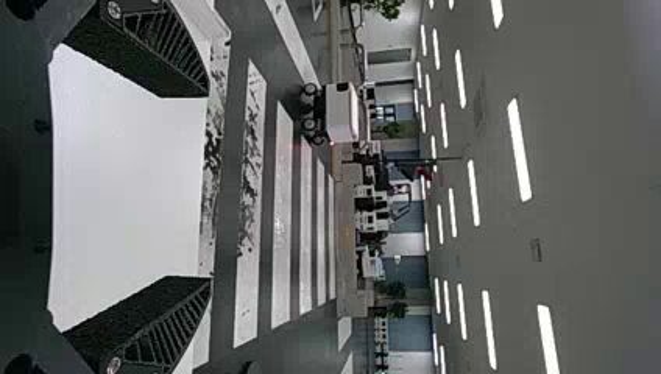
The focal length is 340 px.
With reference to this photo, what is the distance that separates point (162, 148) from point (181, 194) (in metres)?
0.09

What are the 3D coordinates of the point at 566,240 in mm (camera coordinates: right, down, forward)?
(2136, 512, 3108)

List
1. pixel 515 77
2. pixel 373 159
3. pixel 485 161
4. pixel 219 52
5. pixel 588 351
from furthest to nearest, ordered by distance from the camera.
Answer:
1. pixel 373 159
2. pixel 485 161
3. pixel 515 77
4. pixel 588 351
5. pixel 219 52

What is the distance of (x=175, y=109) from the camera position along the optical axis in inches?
23.51

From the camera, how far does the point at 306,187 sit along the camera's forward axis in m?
4.54

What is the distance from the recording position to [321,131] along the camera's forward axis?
4637 millimetres

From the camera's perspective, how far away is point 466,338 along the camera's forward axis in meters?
7.50

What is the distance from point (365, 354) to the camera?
10.78m

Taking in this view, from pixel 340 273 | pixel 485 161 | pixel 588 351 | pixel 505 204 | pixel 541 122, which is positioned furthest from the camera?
pixel 340 273

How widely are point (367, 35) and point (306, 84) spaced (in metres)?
9.17

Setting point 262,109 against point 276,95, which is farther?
point 276,95

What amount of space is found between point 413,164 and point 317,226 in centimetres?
263.5

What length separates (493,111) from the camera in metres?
5.05

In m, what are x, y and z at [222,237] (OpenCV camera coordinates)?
(-0.755, 0.347, 2.247)

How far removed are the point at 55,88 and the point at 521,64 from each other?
4561mm

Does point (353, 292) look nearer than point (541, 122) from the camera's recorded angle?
No

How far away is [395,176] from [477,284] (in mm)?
6742

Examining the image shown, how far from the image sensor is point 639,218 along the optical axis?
2.19 meters

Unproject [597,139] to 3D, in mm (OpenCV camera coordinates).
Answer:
(2020, -356, 2588)

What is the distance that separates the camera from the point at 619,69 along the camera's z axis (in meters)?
2.32

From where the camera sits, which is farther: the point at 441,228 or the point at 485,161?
the point at 441,228

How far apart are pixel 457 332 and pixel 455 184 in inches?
148.59

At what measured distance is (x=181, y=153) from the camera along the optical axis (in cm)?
60.6
